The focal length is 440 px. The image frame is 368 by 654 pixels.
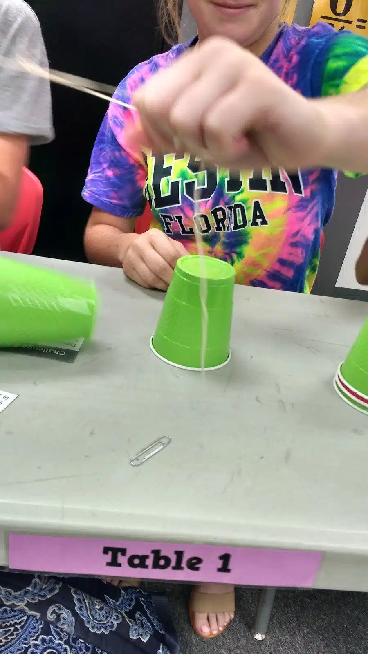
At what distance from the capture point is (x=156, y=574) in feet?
1.10

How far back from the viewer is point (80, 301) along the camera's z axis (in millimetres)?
461

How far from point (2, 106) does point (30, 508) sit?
72cm

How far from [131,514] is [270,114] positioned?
0.31 m

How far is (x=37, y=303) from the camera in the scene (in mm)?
440

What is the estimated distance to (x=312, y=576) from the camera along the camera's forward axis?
0.33 metres

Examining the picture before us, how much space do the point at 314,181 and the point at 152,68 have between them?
0.37 m

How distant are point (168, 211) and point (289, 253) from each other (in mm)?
223

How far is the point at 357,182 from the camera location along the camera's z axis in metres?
1.59

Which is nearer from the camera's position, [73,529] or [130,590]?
[73,529]

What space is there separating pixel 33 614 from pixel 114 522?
0.38m

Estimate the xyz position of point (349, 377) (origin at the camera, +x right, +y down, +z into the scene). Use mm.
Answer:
(169, 52, 445)

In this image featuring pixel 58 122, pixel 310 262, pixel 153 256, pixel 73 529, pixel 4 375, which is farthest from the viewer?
pixel 58 122

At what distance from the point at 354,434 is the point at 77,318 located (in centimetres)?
29

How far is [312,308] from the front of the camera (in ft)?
2.10

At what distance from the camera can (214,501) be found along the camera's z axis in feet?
1.03

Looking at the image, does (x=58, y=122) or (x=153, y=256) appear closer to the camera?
(x=153, y=256)

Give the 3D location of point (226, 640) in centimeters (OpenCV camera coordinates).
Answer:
(7, 54, 75)

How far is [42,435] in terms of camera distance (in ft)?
1.16

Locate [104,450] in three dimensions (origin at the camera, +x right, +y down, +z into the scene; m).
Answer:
(-0.06, 0.10, 0.35)

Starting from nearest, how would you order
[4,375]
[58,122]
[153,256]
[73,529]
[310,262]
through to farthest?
1. [73,529]
2. [4,375]
3. [153,256]
4. [310,262]
5. [58,122]

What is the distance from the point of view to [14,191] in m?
0.73
